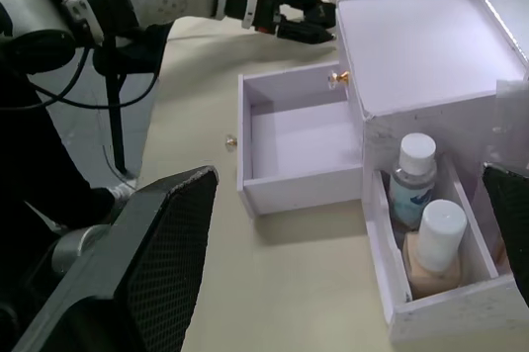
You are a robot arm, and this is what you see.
Q1. In image pixel coordinates, with x growing rightward, does the white cap near (442, 226) have a smaller x value than the gold knob?
A1. No

Q2. Rotate the picture so its right edge becomes the top. Is the gold knob now above or below the white cap near (442, 226)?
A2. Below

